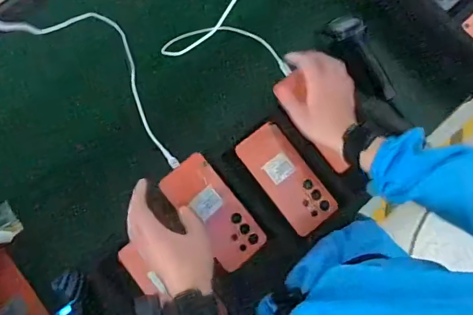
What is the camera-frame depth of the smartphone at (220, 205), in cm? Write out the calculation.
Opposite edges: (178, 166), (251, 259)
True span parallel to the image plane ≈ 17.9 cm
Apparent span = √((251 - 178)² + (259 - 166)²) = 118 px
Focal length ≈ 430 px
Distance from the camera = focal length × true span / apparent span = 430 × 17.9 / 118 = 65.2 cm
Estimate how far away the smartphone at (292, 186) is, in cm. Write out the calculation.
Opposite edges: (251, 133), (322, 224)
True span parallel to the image plane ≈ 17.9 cm
Apparent span = √((322 - 251)² + (224 - 133)²) = 115 px
Distance from the camera = focal length × true span / apparent span = 430 × 17.9 / 115 = 66.9 cm
